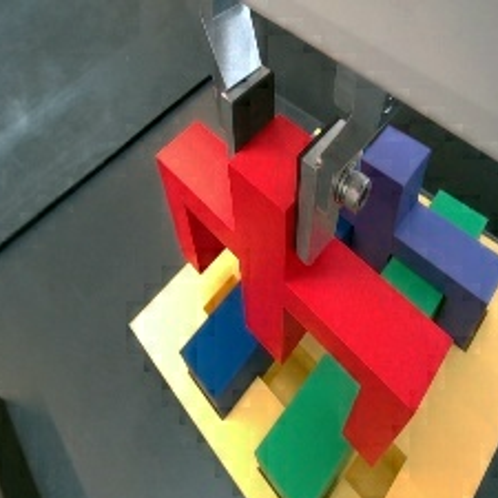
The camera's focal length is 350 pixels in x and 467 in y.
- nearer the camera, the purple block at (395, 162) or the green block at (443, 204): purple block
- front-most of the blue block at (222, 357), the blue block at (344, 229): blue block at (222, 357)
